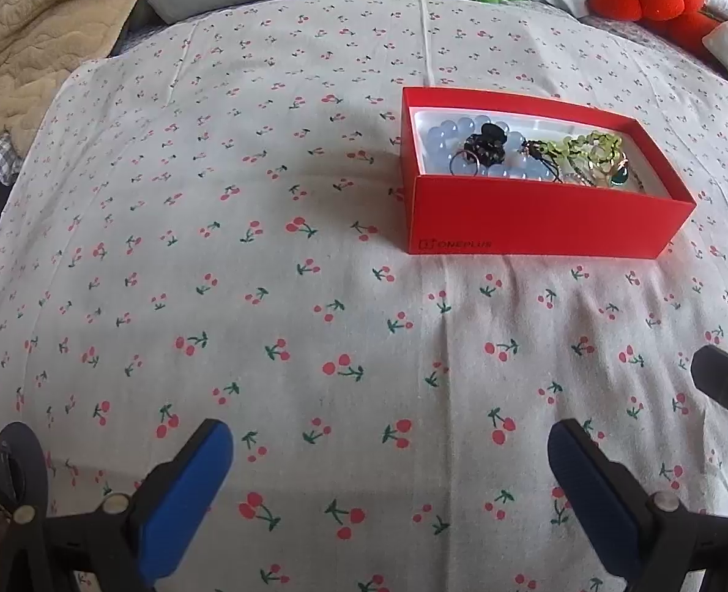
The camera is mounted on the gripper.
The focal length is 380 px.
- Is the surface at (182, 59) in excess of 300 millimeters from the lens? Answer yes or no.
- yes
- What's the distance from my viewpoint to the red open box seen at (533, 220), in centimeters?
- roughly 18.2 centimeters
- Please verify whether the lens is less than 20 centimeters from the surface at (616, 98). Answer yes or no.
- no
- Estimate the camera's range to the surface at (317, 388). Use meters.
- roughly 0.166 meters
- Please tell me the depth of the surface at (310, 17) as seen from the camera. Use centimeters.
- roughly 36.2 centimeters
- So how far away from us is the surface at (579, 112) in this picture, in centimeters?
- roughly 20.8 centimeters
